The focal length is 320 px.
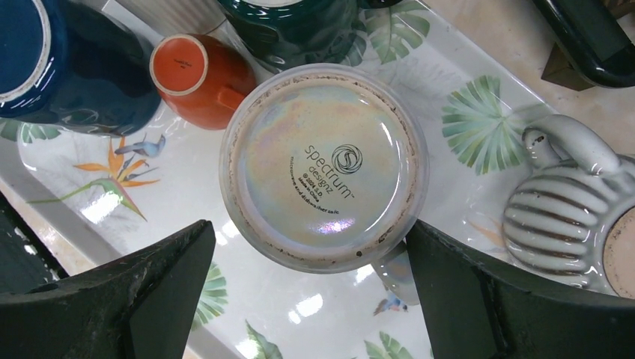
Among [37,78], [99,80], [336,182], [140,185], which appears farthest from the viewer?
[140,185]

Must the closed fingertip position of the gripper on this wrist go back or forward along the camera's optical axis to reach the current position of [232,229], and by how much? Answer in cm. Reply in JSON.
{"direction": "forward", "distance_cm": 10.5}

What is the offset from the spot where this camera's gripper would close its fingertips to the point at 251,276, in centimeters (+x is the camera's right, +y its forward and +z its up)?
(-4.8, 10.5, -5.4)

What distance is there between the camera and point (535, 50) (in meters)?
0.23

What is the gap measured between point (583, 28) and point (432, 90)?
0.09 metres

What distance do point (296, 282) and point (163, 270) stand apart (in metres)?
0.16

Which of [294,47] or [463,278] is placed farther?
[294,47]

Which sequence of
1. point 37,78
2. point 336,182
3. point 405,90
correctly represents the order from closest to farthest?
1. point 336,182
2. point 37,78
3. point 405,90

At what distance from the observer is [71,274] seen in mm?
276

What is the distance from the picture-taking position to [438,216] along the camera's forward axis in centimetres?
24.1

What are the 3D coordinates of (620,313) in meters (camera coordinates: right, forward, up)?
(0.044, 0.046, -0.019)

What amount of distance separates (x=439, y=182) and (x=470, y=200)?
0.085 ft

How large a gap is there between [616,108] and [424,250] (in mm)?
221

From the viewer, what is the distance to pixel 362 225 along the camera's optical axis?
0.414 feet

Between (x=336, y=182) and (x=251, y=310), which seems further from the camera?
(x=251, y=310)

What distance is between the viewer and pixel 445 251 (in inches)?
4.16

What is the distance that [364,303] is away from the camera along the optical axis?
248mm

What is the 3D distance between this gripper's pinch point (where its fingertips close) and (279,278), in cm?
12.0

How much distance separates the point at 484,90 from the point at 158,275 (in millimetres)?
238

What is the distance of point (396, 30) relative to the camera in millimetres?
237

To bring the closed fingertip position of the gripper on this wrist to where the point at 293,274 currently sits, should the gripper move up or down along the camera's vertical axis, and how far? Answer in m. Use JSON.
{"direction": "down", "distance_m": 0.051}

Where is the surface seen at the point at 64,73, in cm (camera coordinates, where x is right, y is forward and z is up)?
(-13.9, 17.6, 6.0)

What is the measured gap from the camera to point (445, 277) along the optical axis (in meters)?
0.11

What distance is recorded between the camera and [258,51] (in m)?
0.21

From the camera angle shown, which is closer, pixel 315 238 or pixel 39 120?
pixel 315 238

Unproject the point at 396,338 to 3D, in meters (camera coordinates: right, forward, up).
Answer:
(0.061, 0.248, -0.121)
